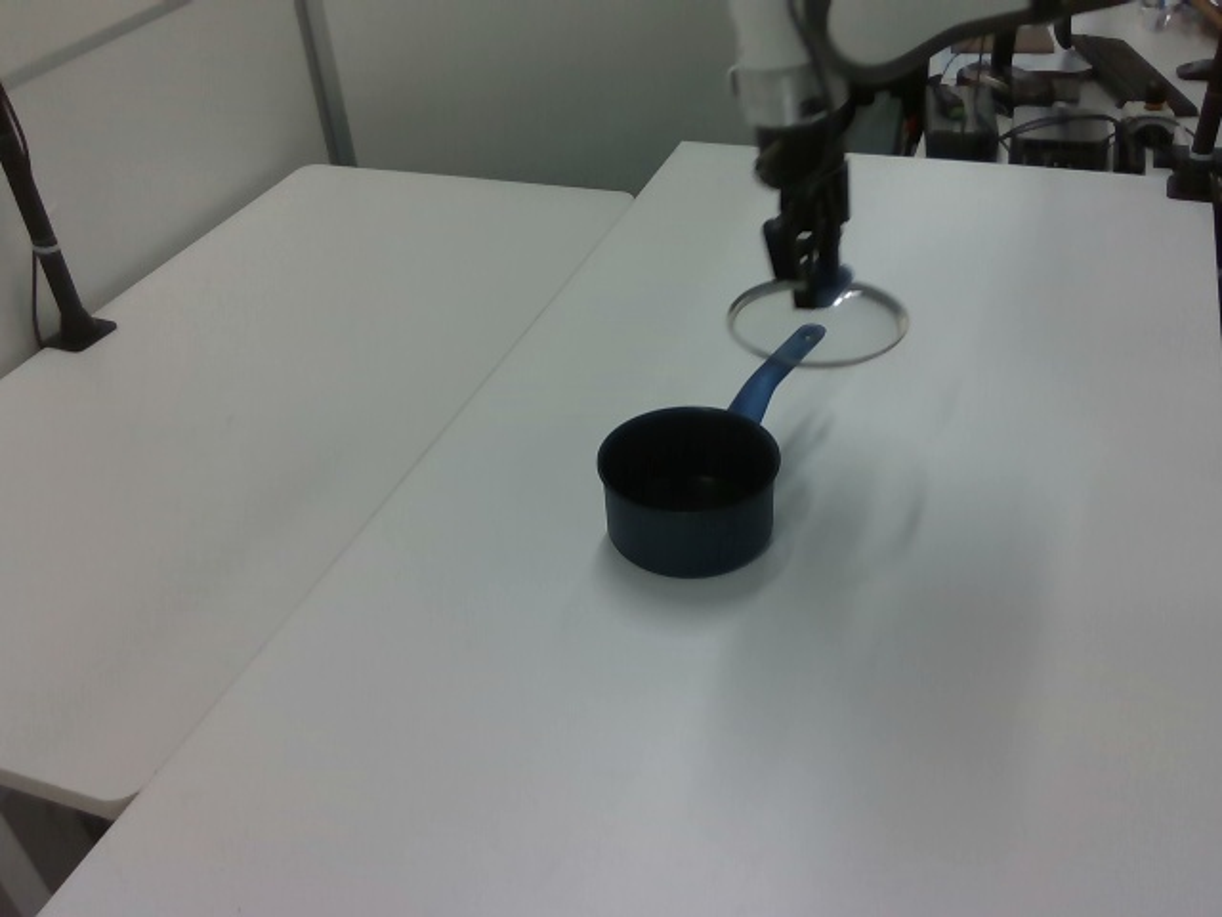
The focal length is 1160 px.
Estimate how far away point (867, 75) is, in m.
0.851
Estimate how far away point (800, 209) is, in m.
1.011
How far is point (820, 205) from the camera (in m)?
1.022
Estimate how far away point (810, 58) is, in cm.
93.4
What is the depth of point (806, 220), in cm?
102.4
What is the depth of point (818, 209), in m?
1.024
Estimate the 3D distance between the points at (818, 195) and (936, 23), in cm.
23.9
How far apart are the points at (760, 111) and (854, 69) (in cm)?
13.5
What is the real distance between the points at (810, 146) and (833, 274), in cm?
16.6
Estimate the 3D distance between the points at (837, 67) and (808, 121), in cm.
11.9
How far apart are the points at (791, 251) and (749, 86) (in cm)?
14.2
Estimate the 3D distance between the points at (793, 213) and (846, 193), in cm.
10.4
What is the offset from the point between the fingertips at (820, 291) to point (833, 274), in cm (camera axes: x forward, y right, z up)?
1.5, 1.6, 1.9
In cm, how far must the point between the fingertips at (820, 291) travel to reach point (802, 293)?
4.6
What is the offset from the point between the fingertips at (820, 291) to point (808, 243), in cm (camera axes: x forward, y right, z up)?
-6.3, -2.2, 3.3
